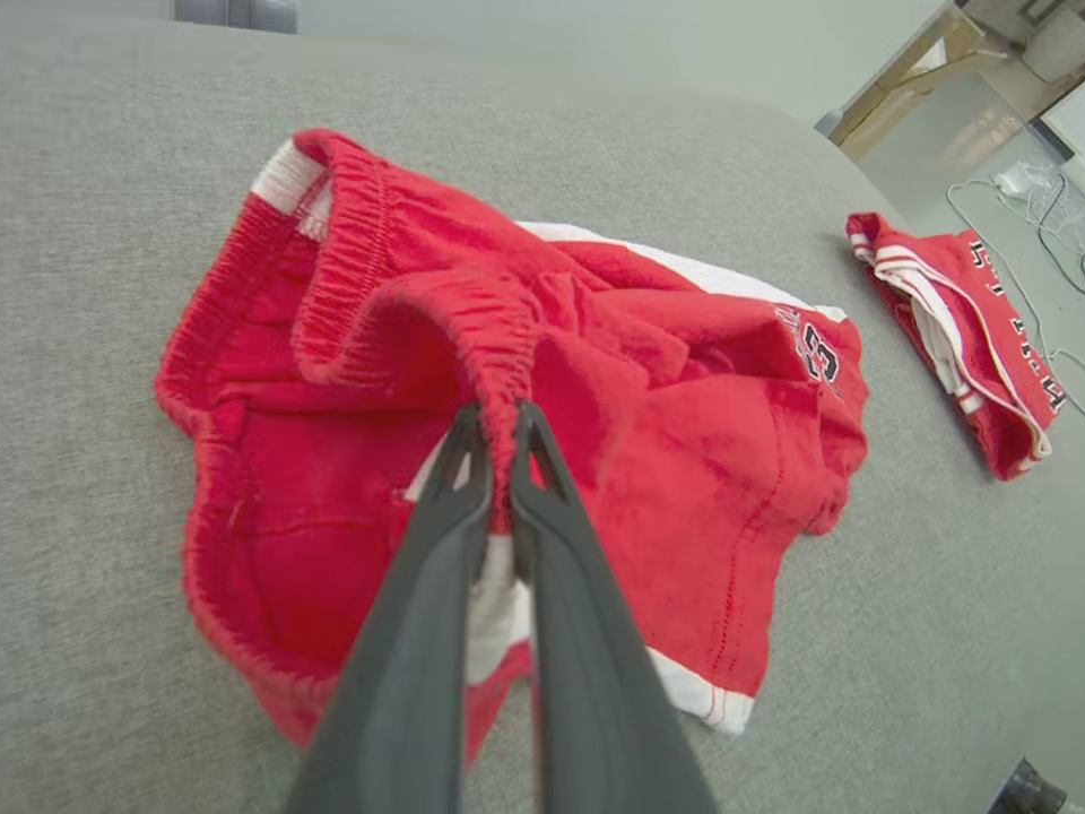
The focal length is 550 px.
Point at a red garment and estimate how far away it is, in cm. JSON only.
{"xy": [931, 273], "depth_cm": 35.4}
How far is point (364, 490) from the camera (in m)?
0.16
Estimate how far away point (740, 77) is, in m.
0.82
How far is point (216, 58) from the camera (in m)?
0.25
